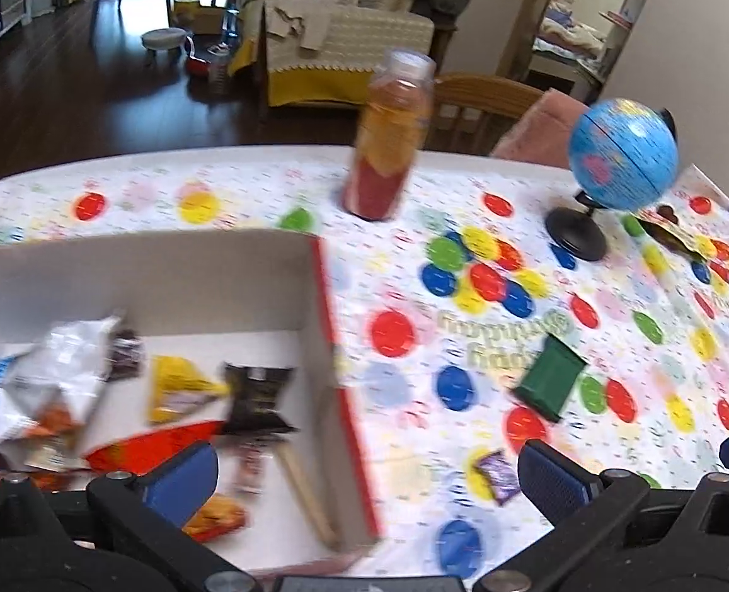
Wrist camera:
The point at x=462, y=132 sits 223.1 centimeters from the camera.
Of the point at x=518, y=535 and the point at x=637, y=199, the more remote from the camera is the point at x=637, y=199.
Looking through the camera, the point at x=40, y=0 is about 281.7 centimeters away.
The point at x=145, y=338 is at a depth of 35.7 centimeters.
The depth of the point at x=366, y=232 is 49.6 centimeters.
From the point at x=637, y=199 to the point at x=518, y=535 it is 38.1 centimeters.
